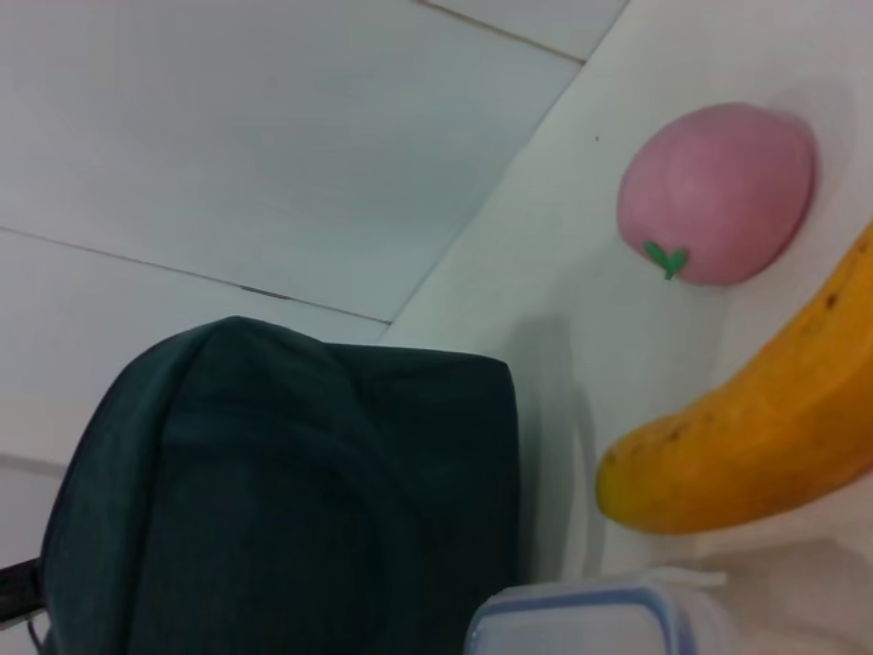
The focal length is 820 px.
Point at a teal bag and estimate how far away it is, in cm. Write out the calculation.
Location: (277, 490)
Edge pixels: (63, 486), (517, 486)
Span in the image = 517 − 63 = 454 px
Real span ≈ 19.3 cm
Depth = focal length × real span ÷ span in the image = 820 × 19.3 ÷ 454 = 34.9 cm
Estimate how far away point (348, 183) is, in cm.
63.4
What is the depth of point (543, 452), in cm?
43.5
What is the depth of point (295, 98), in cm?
55.7
